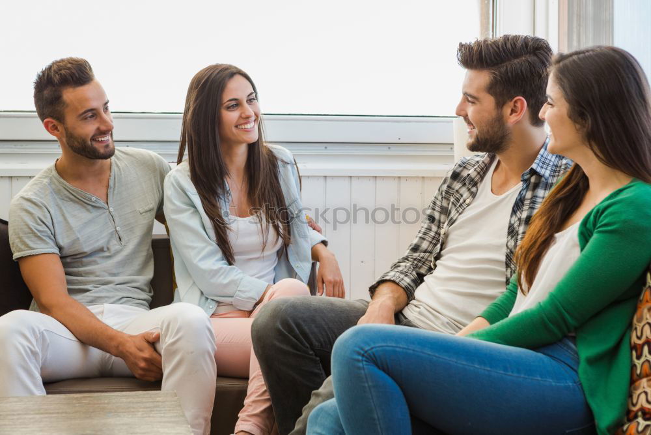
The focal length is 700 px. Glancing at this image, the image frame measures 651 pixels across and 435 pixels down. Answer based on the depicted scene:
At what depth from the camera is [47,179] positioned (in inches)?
82.9

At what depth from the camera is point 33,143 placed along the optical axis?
2.71m

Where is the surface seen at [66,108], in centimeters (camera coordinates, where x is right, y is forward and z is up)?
(-78, 213, 33)

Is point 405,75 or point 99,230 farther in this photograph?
point 405,75

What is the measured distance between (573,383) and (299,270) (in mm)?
1145

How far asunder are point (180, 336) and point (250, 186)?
616mm

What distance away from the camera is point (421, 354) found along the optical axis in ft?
3.87

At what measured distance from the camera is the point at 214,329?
197 cm

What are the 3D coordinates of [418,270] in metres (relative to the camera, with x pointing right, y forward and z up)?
(0.25, 1.90, -0.14)

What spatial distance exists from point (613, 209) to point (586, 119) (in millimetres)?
200

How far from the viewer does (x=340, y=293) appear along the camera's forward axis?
2.20 meters

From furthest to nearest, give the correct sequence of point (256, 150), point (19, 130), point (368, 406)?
1. point (19, 130)
2. point (256, 150)
3. point (368, 406)

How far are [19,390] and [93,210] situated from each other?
0.61 meters

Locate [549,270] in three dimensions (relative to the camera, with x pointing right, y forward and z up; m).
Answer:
(0.42, 1.32, -0.10)

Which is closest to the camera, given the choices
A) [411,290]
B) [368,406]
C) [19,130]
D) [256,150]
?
[368,406]

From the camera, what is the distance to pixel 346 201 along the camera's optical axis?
284 cm

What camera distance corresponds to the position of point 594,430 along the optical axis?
3.90 ft

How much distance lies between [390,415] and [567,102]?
66 cm

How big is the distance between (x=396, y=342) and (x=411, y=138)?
1790 mm

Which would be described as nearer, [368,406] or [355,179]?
[368,406]

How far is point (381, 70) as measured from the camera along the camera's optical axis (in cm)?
291

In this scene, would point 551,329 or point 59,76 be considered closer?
point 551,329

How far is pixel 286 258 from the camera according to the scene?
223cm
